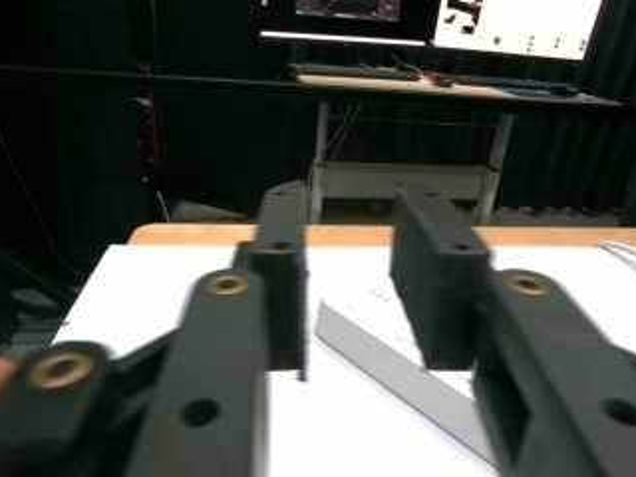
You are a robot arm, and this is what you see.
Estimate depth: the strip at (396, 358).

I'd say 26.4 cm.

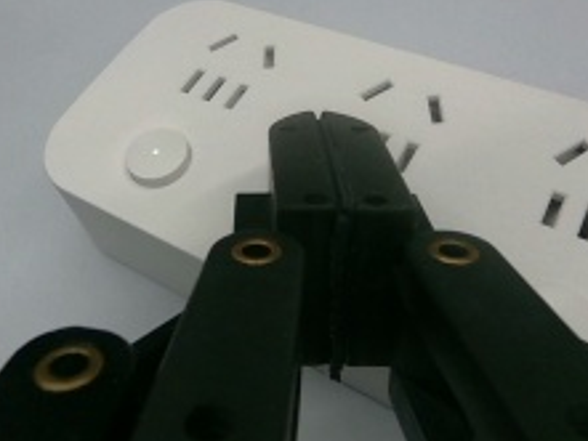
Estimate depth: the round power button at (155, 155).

I'd say 12.9 cm.

